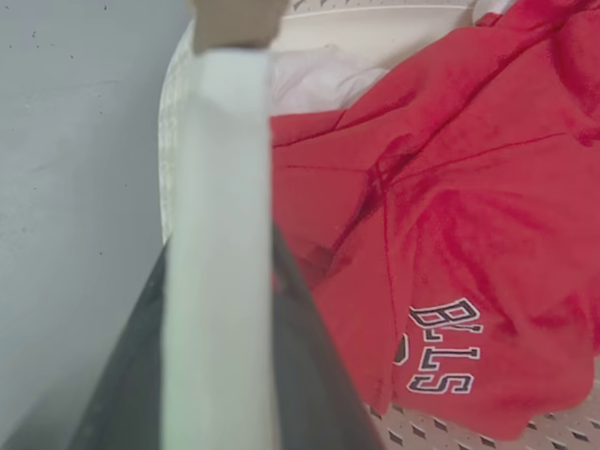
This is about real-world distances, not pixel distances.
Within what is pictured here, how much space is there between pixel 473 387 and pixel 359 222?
9.3cm

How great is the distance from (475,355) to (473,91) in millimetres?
118

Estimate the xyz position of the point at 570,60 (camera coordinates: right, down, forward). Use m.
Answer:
(0.114, -0.070, 0.213)

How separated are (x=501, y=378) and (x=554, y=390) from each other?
28mm

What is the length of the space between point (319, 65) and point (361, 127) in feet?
0.14

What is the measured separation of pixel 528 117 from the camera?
0.21 m

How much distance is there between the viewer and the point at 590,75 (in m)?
0.21

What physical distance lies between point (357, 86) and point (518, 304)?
0.397 feet

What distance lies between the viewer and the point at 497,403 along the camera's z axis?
0.24m

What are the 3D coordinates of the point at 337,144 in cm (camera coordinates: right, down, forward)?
(1.6, -3.6, 21.4)

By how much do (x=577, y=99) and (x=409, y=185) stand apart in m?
0.08

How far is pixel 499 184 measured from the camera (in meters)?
0.20

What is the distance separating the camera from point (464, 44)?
227 millimetres

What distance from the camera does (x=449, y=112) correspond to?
8.67 inches

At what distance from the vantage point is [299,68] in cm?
22.9

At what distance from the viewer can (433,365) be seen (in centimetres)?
22.5

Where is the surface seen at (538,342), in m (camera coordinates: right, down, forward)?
(0.103, 0.051, 0.223)

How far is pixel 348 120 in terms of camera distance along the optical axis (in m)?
0.23
